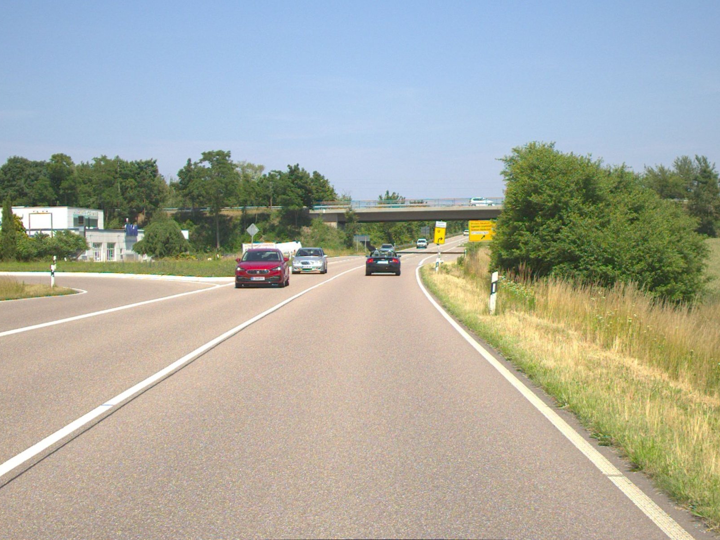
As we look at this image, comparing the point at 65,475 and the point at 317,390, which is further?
the point at 317,390

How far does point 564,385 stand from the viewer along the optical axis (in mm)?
15780

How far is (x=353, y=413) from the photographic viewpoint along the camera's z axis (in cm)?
1391

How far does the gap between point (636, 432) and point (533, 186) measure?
44.3 meters

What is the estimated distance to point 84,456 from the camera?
11017 mm

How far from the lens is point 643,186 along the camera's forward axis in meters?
58.1

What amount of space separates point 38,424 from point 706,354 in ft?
32.1

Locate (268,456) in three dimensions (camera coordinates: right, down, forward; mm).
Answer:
(-657, 1327, 11094)

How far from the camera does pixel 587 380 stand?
53.8ft

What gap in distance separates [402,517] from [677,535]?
5.00ft

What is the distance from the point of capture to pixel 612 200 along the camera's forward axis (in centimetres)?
5574

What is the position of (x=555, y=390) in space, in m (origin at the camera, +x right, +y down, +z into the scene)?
(2.02, 1.24, 15.97)

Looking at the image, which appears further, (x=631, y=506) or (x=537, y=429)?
(x=537, y=429)

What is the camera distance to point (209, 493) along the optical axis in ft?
31.1

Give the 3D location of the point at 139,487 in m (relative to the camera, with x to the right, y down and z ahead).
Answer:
(-1.37, 1.35, 9.63)

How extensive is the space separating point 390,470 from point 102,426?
11.1 feet

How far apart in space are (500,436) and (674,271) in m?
40.9

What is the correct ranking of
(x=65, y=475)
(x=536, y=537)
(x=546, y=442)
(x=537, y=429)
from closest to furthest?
(x=536, y=537)
(x=65, y=475)
(x=546, y=442)
(x=537, y=429)

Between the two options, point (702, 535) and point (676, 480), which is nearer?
point (702, 535)

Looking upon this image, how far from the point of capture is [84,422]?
1296 cm

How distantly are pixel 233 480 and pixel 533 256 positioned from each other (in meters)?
45.9

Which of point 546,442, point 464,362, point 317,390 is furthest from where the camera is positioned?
point 464,362

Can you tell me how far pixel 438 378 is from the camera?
17.6m
